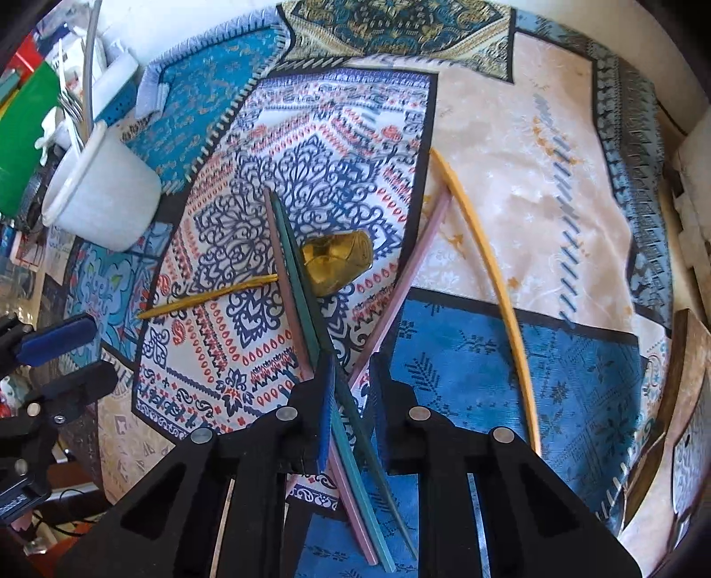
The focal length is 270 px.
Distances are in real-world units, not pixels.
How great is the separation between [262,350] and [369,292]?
6.7 centimetres

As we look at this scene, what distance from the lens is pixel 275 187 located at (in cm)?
16.9

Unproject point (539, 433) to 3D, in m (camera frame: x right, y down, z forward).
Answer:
(0.107, 0.078, 0.111)

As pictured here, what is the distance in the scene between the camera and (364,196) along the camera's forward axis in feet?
0.503

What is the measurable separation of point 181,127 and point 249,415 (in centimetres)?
28.3

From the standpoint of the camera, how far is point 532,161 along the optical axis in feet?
0.466

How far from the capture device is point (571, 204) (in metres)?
0.132

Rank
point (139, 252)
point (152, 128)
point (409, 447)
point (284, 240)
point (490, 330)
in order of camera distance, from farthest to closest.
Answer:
point (152, 128)
point (139, 252)
point (284, 240)
point (490, 330)
point (409, 447)

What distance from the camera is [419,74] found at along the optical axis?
174mm

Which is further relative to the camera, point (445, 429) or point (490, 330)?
point (490, 330)

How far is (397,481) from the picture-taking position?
12.0 centimetres

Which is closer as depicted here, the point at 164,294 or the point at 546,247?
the point at 546,247

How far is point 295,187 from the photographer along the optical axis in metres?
0.166

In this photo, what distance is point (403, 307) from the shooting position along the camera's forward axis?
139 mm

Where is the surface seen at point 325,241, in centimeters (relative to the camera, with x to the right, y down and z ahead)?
(-1.2, -2.8, 14.2)

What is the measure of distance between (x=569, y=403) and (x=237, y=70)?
0.429 m

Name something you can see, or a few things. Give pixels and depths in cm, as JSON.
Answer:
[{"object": "pink chopstick", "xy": [277, 249], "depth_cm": 15.0}, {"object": "long yellow chopstick", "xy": [493, 267], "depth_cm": 13.0}]

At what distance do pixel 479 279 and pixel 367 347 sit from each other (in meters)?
0.070
